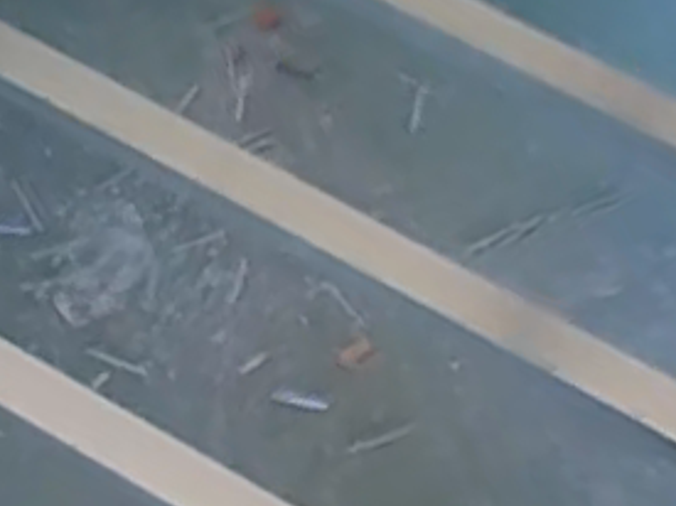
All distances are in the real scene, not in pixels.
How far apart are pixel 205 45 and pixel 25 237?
0.230 meters

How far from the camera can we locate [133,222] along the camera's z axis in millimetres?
1096

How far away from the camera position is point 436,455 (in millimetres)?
1088

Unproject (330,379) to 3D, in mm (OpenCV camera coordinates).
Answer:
(-6, 97, 1094)

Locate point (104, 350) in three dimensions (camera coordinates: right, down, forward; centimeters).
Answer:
(-18.4, 7.7, 110.8)

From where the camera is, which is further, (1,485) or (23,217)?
(23,217)

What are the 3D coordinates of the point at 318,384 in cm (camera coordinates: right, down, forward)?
(-1.6, 10.1, 109.7)

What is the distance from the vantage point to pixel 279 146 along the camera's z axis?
3.937ft

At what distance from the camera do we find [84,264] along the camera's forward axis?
3.609 ft

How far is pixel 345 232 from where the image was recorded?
0.634 metres

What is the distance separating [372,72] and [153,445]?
0.642 m

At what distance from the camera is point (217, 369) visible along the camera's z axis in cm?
111.1

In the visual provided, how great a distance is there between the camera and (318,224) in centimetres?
63.7

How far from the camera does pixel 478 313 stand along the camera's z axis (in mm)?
630

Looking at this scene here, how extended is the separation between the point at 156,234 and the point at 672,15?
50.8cm

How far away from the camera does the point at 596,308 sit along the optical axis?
1218 mm

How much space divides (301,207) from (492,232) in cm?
61.6

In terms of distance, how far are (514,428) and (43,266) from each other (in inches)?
15.07

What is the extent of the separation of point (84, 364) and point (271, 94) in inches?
10.85
